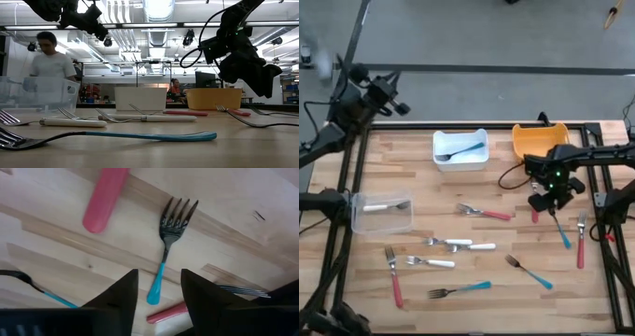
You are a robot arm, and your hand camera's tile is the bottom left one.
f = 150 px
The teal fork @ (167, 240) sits 14.2 centimetres from the camera.
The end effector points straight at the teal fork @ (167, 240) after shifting 0.6 centimetres right and 1.4 centimetres up.
